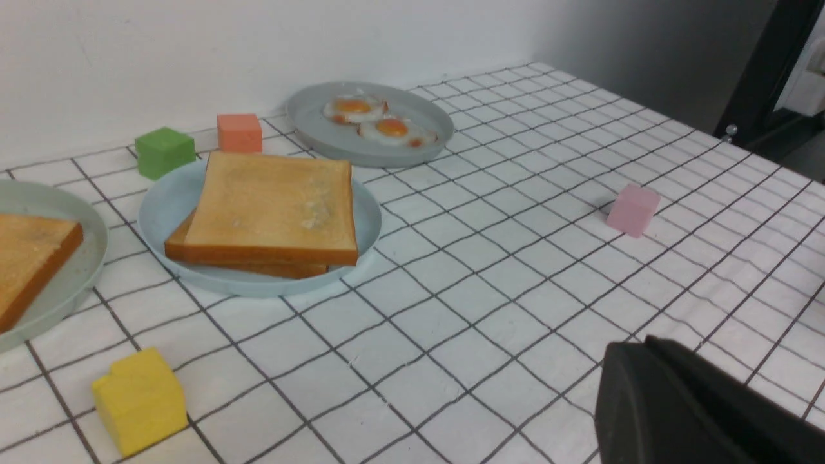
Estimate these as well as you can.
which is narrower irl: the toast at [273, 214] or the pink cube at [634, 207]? The pink cube.
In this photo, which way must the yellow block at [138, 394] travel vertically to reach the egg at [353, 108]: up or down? Up.
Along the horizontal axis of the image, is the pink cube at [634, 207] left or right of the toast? Right.
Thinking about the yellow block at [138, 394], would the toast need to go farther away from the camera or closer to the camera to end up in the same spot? Closer.
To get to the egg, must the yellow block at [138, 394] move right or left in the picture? Right.
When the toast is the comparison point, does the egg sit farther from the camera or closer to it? Farther.
